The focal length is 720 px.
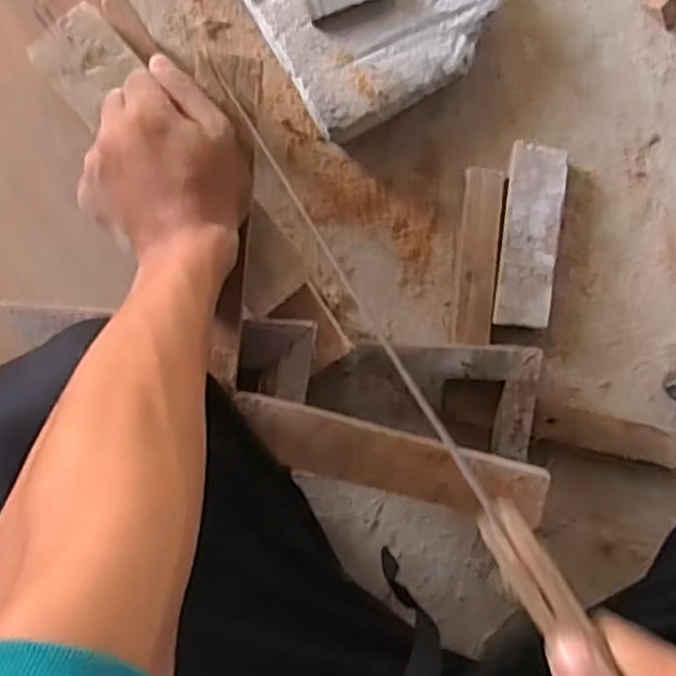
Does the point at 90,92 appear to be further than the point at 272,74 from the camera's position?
No

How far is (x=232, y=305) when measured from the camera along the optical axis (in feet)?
1.451

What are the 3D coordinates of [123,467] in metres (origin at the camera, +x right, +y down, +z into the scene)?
(-0.066, 0.040, 0.225)

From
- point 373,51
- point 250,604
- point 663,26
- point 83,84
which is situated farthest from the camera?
point 663,26

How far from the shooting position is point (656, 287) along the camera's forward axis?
0.715 m

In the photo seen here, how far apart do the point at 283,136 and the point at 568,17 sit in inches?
11.88

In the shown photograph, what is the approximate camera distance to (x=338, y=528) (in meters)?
0.742

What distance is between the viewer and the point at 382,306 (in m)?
0.715

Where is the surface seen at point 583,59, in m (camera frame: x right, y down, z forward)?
(0.240, -0.272, 0.697)

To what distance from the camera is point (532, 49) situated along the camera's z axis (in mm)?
699

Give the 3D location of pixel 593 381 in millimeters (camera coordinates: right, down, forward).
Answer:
(257, 43, 722)

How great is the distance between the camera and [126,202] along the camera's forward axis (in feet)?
1.322

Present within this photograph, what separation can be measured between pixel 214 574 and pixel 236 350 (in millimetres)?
142

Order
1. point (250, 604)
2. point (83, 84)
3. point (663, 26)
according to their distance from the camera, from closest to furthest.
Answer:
point (250, 604), point (83, 84), point (663, 26)

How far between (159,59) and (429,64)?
0.290 metres

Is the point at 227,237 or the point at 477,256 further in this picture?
the point at 477,256

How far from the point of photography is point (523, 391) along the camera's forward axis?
68.2 cm

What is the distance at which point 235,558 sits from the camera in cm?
37.5

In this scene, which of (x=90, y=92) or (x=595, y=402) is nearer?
(x=90, y=92)

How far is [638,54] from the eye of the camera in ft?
2.284

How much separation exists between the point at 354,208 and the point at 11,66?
328mm

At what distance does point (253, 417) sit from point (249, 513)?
8.0 centimetres

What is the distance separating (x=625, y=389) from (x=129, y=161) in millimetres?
542
